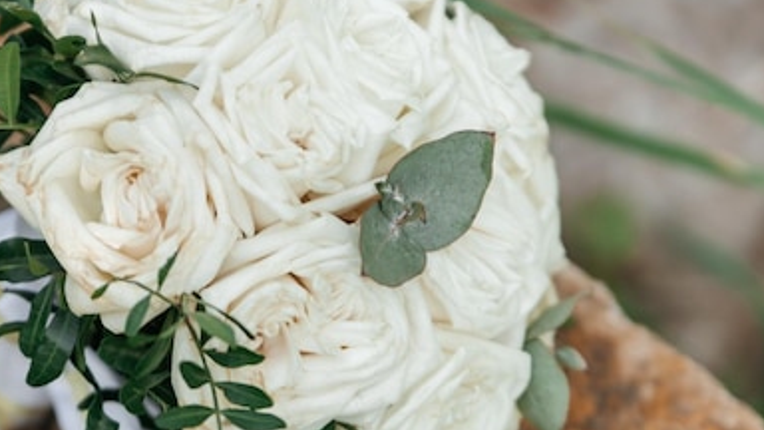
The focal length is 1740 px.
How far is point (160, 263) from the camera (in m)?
0.461
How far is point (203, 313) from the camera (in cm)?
46.6
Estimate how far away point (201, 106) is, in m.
0.468
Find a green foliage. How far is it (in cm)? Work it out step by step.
Pixel: (424, 206)
Edge pixels: (367, 275), (484, 134)
Apparent size = √((484 - 367)² + (275 - 134)²) = 183 px
Actual size ≈ 5.0 cm
Depth = focal length × actual size / apparent size = 1740 × 5.0 / 183 = 47.5 cm
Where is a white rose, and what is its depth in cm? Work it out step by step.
Pixel: (126, 194)
Edge pixels: (34, 140), (227, 251)
Apparent size = √((227 - 34)² + (251 - 140)²) = 223 px
Actual size ≈ 6.0 cm
Depth = focal length × actual size / apparent size = 1740 × 6.0 / 223 = 46.8 cm
